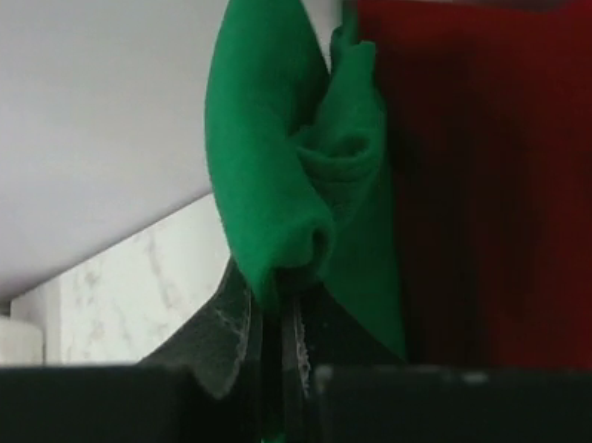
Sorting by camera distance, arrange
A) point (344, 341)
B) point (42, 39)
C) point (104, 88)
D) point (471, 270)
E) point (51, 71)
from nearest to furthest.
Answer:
point (344, 341), point (471, 270), point (42, 39), point (51, 71), point (104, 88)

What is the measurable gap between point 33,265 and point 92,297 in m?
0.103

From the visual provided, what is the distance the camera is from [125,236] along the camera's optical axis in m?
0.703

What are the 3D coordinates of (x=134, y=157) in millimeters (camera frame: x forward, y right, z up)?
(473, -133, 53)

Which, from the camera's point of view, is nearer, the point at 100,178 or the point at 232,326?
the point at 232,326

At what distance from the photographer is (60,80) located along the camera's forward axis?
0.334 m

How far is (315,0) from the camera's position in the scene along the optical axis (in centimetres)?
29.1

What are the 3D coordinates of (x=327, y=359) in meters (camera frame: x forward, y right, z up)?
(0.079, 0.004, -0.018)

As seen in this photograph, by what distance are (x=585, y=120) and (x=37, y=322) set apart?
854 millimetres

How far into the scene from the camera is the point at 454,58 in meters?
0.248

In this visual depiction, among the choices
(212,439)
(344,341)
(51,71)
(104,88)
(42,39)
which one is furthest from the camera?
(104,88)

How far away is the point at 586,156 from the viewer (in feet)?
0.790

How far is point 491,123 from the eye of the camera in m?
0.246

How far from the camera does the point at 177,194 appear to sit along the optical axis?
1.906ft

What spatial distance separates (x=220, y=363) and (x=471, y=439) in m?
0.049

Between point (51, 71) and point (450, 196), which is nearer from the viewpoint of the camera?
point (450, 196)

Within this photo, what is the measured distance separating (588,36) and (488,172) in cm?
7.7

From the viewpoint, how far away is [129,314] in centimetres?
68.4

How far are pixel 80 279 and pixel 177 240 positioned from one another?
247 millimetres

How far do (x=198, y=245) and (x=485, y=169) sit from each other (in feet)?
1.292

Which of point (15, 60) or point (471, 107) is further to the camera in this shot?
point (15, 60)

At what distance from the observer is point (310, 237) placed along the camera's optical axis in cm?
11.7

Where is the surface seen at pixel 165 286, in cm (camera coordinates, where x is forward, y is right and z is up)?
(63.1, -14.1, -7.0)
